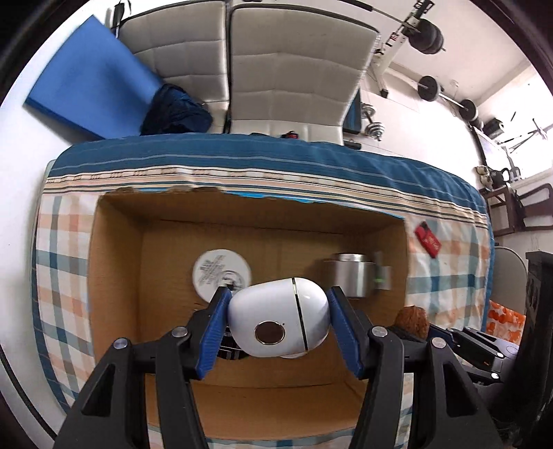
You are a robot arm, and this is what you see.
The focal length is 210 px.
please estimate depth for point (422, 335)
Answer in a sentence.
It's 13.4 cm away.
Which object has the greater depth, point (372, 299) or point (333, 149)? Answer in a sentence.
Point (333, 149), it's more distant.
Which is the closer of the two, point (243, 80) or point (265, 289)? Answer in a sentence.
The nearer one is point (265, 289).
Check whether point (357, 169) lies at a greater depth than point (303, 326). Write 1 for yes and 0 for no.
1
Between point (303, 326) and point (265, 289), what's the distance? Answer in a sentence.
The distance is about 2.8 cm.
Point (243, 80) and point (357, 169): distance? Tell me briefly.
About 43.8 cm, straight-line.
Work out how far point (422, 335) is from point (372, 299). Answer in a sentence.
It comes to 11.9 cm.
